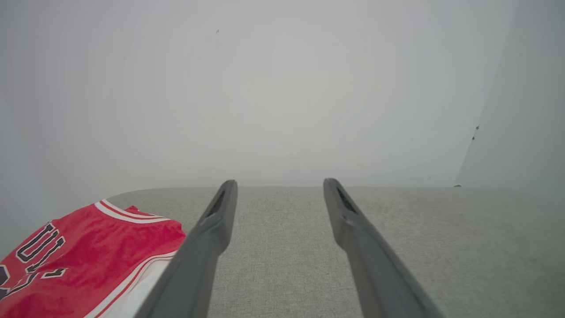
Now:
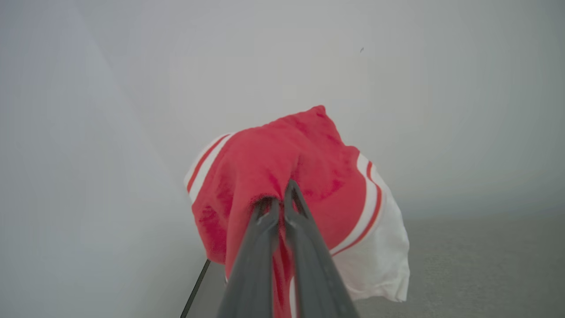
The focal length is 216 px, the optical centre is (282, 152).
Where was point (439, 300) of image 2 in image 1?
[234, 222]
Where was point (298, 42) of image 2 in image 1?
[137, 12]
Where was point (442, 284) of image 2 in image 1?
[242, 211]
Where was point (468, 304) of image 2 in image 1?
[257, 221]
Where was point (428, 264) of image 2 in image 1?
[237, 201]
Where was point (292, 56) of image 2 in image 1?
[132, 24]
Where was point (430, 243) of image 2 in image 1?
[246, 189]
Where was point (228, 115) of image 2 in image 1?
[67, 76]
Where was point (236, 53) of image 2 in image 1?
[78, 13]
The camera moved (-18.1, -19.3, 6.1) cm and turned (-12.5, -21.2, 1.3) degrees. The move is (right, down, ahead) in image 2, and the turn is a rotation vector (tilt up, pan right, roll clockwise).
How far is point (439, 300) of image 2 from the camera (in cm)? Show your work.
Match in image 1: (234, 222)
Lens distortion: too large to triangulate
Estimated depth ≈ 31.7 cm
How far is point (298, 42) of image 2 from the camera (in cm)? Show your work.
Match in image 1: (137, 12)
Lens distortion: too large to triangulate
Estimated depth ≈ 39.5 cm
